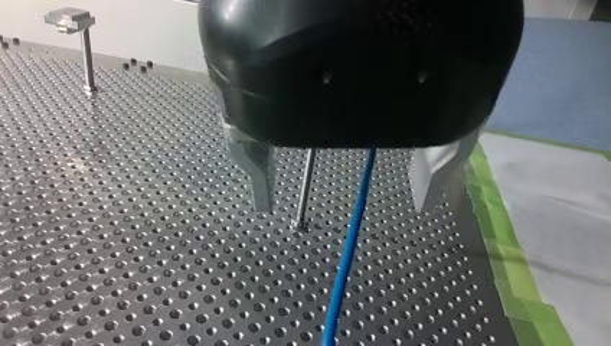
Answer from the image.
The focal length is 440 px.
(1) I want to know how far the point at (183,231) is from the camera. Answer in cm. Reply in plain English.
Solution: From where the picture was taken, the point at (183,231) is about 41.2 centimeters away.
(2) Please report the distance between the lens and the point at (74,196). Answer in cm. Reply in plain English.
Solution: The point at (74,196) is at a depth of 43.5 centimeters.
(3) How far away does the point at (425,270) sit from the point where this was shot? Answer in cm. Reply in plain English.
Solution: The estimated depth of the point at (425,270) from the camera is 41.9 centimeters.
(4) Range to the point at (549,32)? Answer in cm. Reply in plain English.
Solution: Looking through the camera, the point at (549,32) is about 106.5 centimeters away.
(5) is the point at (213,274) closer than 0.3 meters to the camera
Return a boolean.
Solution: False
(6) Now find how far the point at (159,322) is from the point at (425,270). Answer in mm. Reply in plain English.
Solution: The distance of the point at (425,270) from the point at (159,322) is about 242 millimeters.
